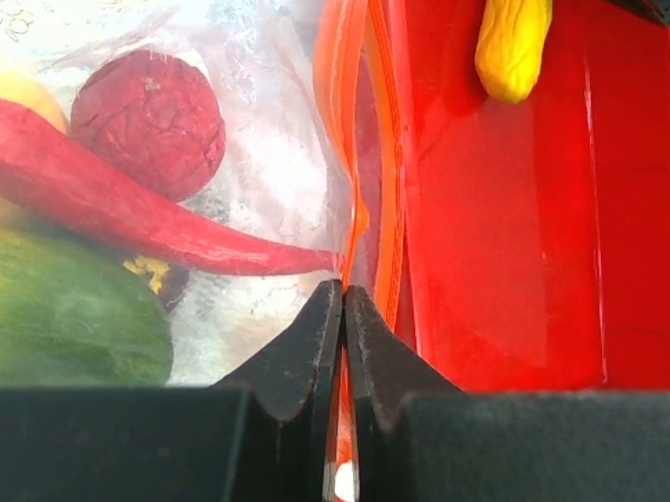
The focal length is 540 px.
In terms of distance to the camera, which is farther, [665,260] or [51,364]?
[665,260]

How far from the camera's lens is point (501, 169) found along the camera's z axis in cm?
43.7

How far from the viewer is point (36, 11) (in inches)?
10.94

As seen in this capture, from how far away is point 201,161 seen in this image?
23.7cm

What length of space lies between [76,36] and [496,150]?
1.008ft

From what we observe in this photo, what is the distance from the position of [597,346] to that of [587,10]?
310mm

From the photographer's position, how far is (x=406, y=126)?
0.984 ft

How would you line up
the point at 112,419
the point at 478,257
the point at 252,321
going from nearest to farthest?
the point at 112,419 < the point at 252,321 < the point at 478,257

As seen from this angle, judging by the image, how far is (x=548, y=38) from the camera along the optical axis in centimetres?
45.8

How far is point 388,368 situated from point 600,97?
48.1cm

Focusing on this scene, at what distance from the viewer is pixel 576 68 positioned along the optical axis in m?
0.477

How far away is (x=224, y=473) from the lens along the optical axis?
0.031 meters

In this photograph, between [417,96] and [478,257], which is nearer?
[417,96]

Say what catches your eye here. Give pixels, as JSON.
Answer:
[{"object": "zipper", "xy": [341, 60]}, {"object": "clear bag", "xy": [262, 73]}]

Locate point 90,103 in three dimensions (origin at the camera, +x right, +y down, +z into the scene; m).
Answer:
(-0.099, -0.060, 0.219)

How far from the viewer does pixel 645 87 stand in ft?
1.460

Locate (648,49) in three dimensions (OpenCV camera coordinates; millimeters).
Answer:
(263, -169, 438)

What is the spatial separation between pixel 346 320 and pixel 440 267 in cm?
30.3
